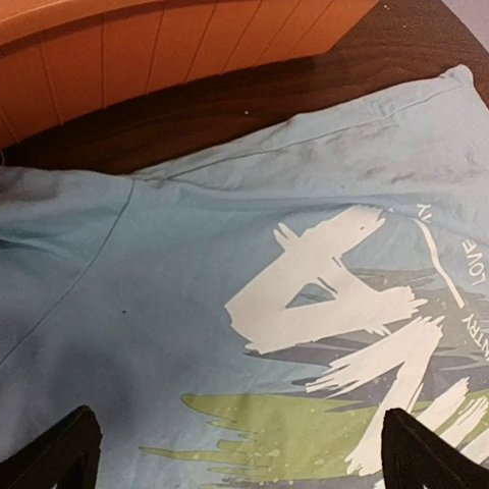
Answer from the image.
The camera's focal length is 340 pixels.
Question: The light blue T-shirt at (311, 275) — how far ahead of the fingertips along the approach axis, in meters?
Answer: 0.098 m in the pointing direction.

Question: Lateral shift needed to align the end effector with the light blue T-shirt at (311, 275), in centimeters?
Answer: Best guess: 3.8 cm to the right.

